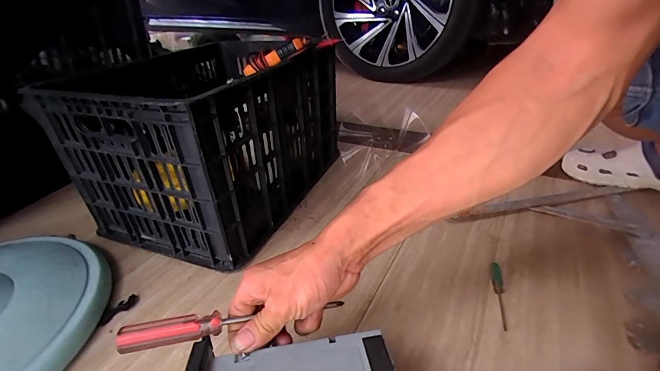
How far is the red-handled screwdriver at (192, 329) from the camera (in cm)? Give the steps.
Opposite edges: (114, 342), (254, 316)
True span parallel to the image plane ≈ 13.4 cm
Span in pixels = √((254 − 114)² + (342 − 316)²) = 142 px
Focal length ≈ 330 px
Depth = focal length × true span ÷ span in pixels = 330 × 13.4 ÷ 142 = 31.1 cm
